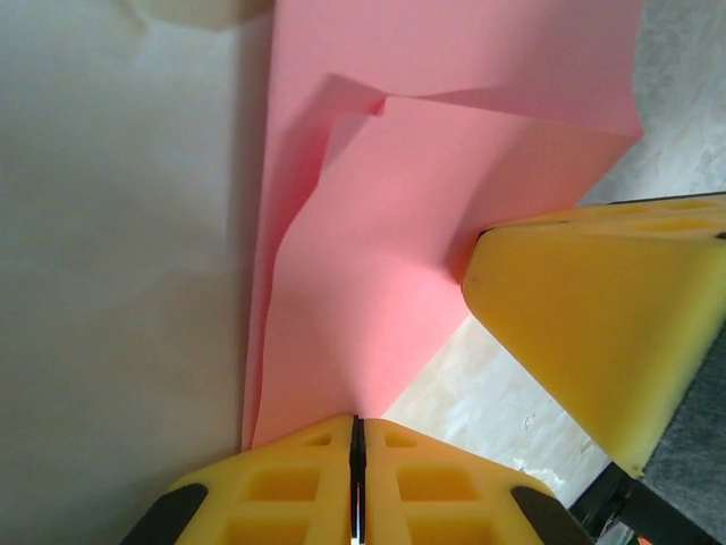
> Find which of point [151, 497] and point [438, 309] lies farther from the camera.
point [438, 309]
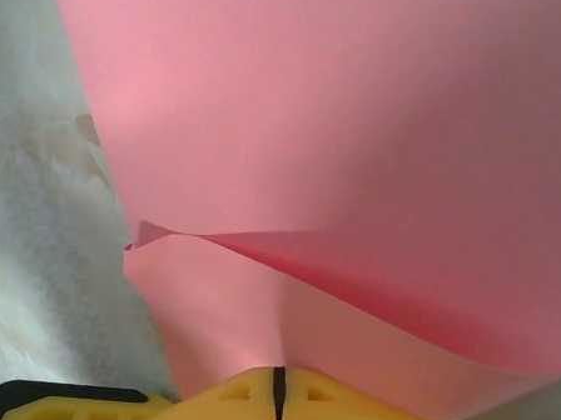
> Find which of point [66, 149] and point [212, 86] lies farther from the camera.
point [66, 149]
